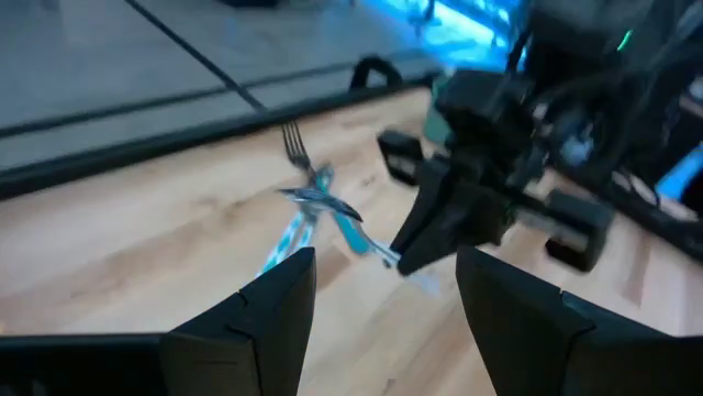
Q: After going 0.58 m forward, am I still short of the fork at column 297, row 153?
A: Nope
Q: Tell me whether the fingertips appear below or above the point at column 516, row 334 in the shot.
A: Above
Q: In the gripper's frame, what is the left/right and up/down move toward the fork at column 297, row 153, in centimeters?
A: 8.6 cm to the left, then 4.4 cm down
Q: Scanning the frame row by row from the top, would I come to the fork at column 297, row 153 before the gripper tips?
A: Yep
